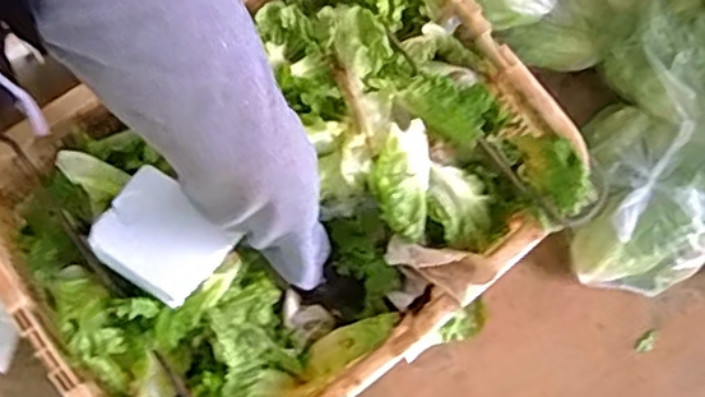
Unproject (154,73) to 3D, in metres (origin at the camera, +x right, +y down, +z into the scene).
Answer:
(-0.136, -0.086, 0.487)

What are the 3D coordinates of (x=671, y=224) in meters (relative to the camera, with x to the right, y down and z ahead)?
(0.470, 0.035, 1.157)

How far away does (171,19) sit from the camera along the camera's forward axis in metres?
0.48

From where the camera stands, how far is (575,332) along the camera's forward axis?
123.2cm

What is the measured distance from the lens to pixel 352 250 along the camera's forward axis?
0.90m

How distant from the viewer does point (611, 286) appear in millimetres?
1237

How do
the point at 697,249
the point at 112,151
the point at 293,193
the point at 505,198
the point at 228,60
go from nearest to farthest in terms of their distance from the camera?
the point at 228,60 < the point at 293,193 < the point at 112,151 < the point at 505,198 < the point at 697,249

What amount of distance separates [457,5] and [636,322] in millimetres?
612

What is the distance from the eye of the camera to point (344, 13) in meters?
0.95

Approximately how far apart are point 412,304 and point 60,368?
0.41 metres

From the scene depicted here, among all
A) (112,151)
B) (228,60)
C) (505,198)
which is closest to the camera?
(228,60)

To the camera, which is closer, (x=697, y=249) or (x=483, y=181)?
(x=483, y=181)

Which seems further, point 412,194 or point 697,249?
point 697,249

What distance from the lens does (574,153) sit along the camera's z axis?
0.93 metres

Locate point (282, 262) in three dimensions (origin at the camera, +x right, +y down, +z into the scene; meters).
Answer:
(-0.082, 0.072, 0.841)

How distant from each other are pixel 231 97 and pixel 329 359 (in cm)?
48.6

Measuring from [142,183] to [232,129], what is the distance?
0.34 meters

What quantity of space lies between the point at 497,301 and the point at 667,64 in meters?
0.47

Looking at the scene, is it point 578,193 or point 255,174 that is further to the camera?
point 578,193

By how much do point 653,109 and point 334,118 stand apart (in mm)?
599

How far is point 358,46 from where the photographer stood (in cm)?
93.8

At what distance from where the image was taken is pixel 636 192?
1176mm

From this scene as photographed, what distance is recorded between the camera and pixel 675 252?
116.9cm
